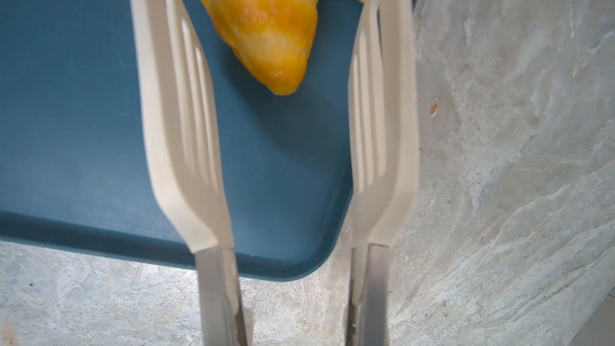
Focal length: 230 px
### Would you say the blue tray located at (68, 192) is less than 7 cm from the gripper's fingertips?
no

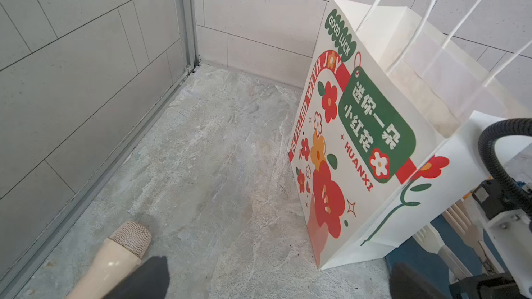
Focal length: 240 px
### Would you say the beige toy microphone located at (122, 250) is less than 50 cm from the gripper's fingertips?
yes

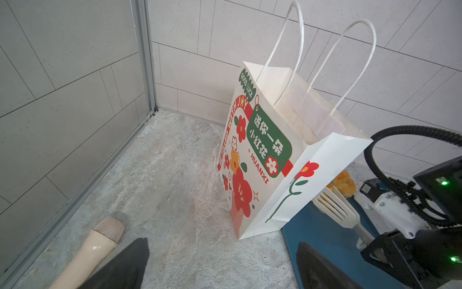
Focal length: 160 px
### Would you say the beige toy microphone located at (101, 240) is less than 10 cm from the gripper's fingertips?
no

